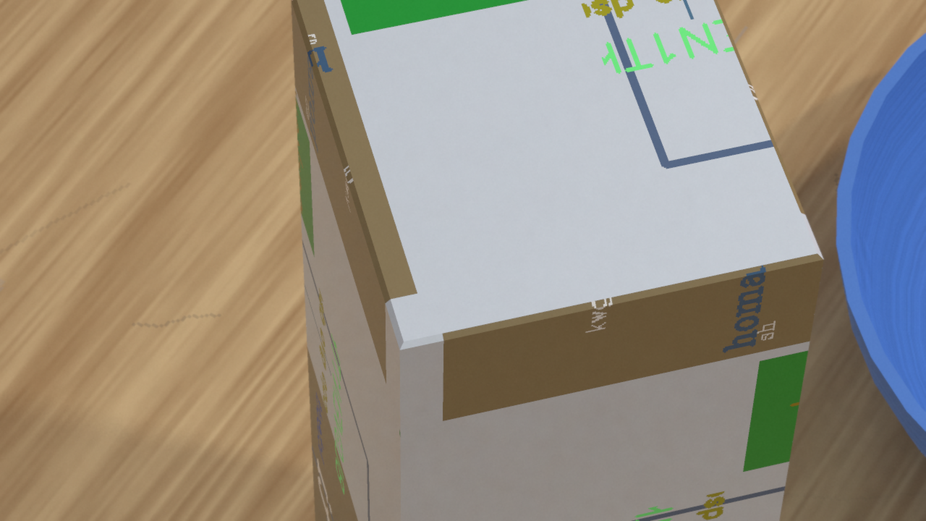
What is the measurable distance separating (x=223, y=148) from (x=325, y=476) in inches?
6.01

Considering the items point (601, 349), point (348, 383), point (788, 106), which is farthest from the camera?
point (788, 106)

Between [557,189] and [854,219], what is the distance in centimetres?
20.1

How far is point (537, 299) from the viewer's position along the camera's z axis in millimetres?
491

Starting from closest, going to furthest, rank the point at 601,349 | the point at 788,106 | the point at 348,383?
the point at 601,349, the point at 348,383, the point at 788,106

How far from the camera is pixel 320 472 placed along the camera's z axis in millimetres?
627

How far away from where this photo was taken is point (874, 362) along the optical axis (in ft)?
2.17

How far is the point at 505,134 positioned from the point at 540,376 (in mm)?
38

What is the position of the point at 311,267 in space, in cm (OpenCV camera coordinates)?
(-2.6, 0.1, 57.3)

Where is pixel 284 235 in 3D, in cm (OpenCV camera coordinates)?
(-4.0, -0.6, 74.0)

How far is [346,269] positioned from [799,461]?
0.674 ft

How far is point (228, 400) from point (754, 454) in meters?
0.20

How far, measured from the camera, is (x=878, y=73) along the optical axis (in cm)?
77.0

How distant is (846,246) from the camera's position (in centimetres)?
67.8

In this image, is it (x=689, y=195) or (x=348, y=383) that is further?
(x=348, y=383)

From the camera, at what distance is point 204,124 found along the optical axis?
75.9 cm

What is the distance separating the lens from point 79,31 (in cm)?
77.5

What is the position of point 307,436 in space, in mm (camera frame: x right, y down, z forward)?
(-34, 38, 708)

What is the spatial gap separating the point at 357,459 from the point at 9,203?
20.4cm

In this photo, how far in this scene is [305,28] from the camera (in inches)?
20.54

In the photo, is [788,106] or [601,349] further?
[788,106]

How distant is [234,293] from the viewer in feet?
2.40

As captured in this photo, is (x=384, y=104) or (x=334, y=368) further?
(x=334, y=368)
